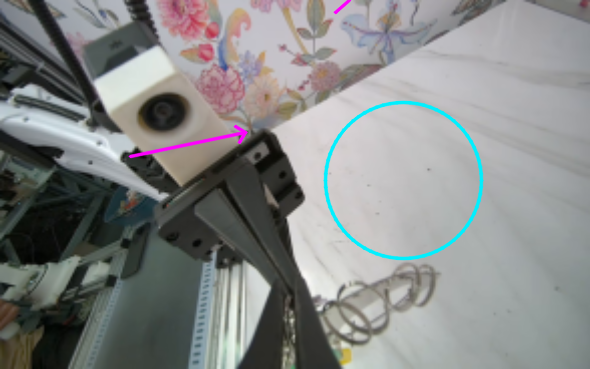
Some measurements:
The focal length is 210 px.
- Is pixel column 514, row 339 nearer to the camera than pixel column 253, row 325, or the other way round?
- Pixel column 514, row 339.
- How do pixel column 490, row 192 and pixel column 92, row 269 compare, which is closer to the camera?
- Pixel column 490, row 192.
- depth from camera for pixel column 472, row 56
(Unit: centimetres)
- 42.6 centimetres.
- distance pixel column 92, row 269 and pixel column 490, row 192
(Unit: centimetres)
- 110.5 centimetres.
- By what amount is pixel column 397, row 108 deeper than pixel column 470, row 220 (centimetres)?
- 16.0 centimetres.
